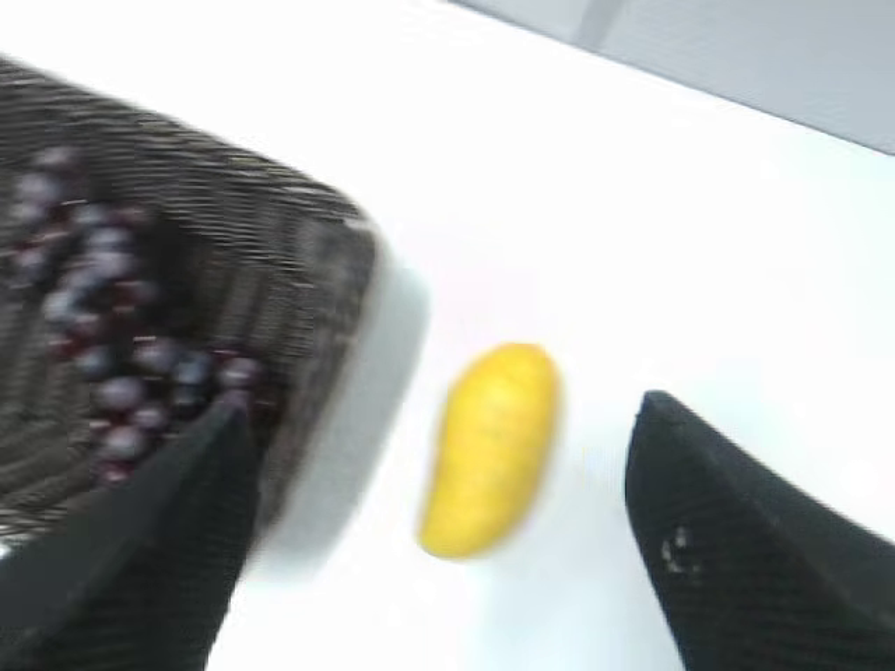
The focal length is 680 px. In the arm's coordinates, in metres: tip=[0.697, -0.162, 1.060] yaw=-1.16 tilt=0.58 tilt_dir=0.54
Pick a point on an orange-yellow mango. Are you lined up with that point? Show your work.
Orange-yellow mango: pixel (492, 445)
Going straight down, the gripper lands at: (475, 425)
Gap right in the image ≈ 0.008 m
Gap up in the image ≈ -0.010 m
Image right, in the arm's axes = (cos(yaw), sin(yaw)) = (cos(-1.16), sin(-1.16)) = (0.399, -0.917)
Image up, in the arm's axes = (-sin(yaw), cos(yaw)) = (0.917, 0.399)
Move = gap right × image right + gap up × image up = 0.008 × (0.399, -0.917) + (-0.010) × (0.917, 0.399) = (-0.006, -0.011) m
New position = tip + move = (0.697, -0.162) + (-0.006, -0.011) = (0.691, -0.173) m
Length of the move = √((-0.006)² + (-0.011)²) = 0.013 m
Lined up (within 0.02 m)? 0.013 < 0.02, so yes
